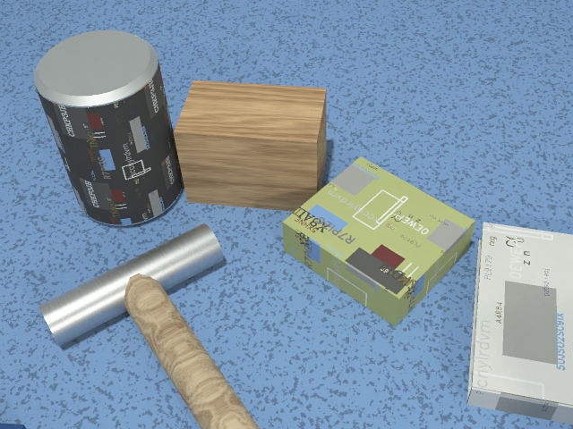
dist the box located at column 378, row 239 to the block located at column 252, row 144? About 9.8 cm
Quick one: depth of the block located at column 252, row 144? About 44.5 cm
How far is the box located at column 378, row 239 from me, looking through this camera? About 42.7 cm
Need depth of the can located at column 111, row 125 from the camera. About 41.4 cm
